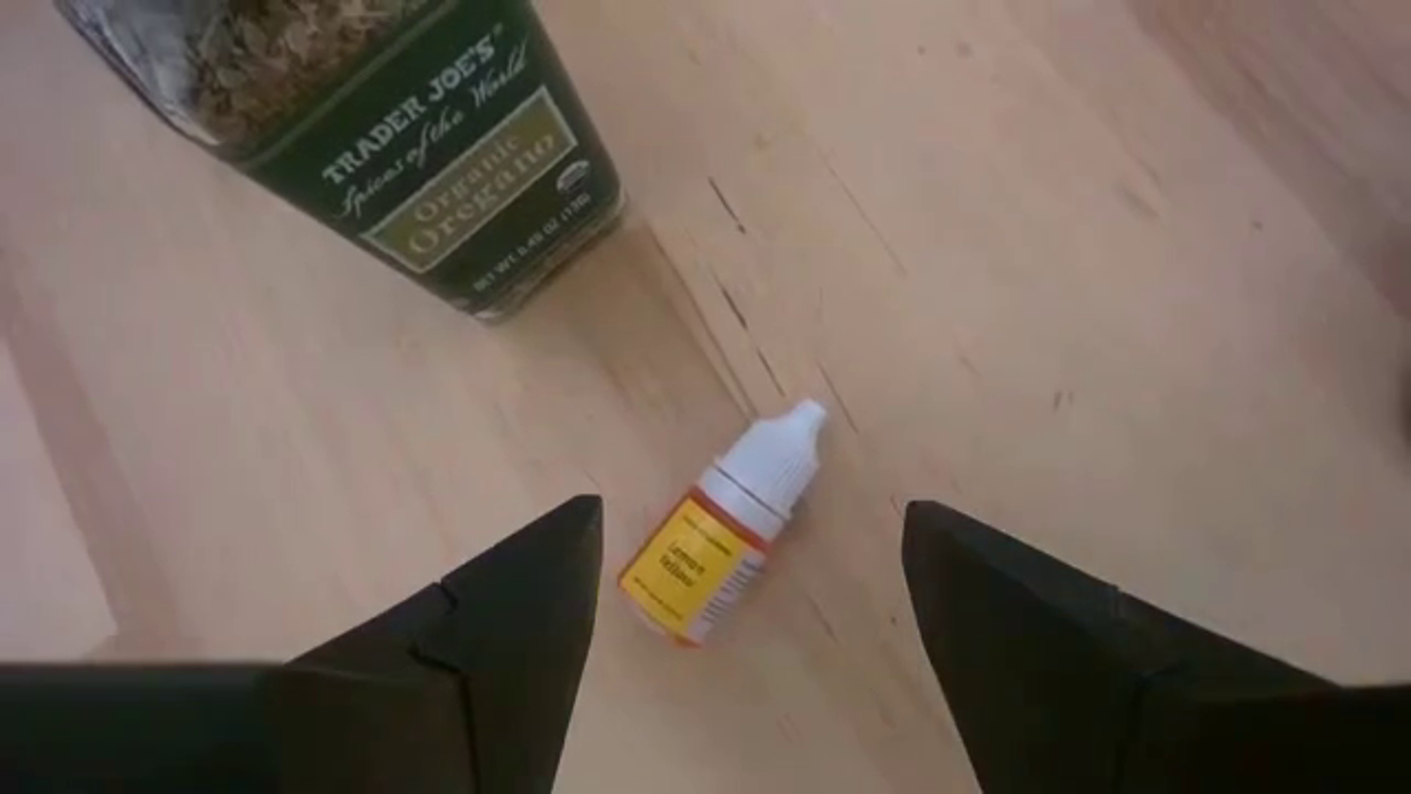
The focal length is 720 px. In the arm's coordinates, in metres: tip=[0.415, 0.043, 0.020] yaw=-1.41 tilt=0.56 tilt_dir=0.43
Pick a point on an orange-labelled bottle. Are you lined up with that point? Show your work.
Orange-labelled bottle: pixel (717, 541)
Spot straight below the gripper: (775, 522)
Error right in the picture ≈ -0.010 m
Error up in the picture ≈ -0.003 m
Picture right, in the arm's axes = (cos(yaw), sin(yaw)) = (cos(-1.41), sin(-1.41)) = (0.160, -0.987)
Picture up, in the arm's axes = (-sin(yaw), cos(yaw)) = (0.987, 0.160)
Move = error right · picture right + error up · picture up = -0.010 · (0.160, -0.987) + (-0.003) · (0.987, 0.160) = (-0.005, 0.009) m
Target = tip + move = (0.415, 0.043) + (-0.005, 0.009) = (0.410, 0.052) m
Distance to move = √((-0.005)² + 0.009²) = 0.010 m
Lined up (within 0.02 m)? 0.010 < 0.02, so yes
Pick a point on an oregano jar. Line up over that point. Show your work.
Oregano jar: pixel (378, 144)
Spot straight below the gripper: (775, 522)
Error right in the picture ≈ -0.046 m
Error up in the picture ≈ 0.047 m
Picture right, in the arm's axes = (cos(yaw), sin(yaw)) = (cos(-1.41), sin(-1.41)) = (0.160, -0.987)
Picture up, in the arm's axes = (-sin(yaw), cos(yaw)) = (0.987, 0.160)
Move = error right · picture right + error up · picture up = -0.046 · (0.160, -0.987) + 0.047 · (0.987, 0.160) = (0.039, 0.053) m
Target = tip + move = (0.415, 0.043) + (0.039, 0.053) = (0.454, 0.096) m
Distance to move = √(0.039² + 0.053²) = 0.066 m
Lined up already (within 0.02 m)? 0.066 ≥ 0.02, so no
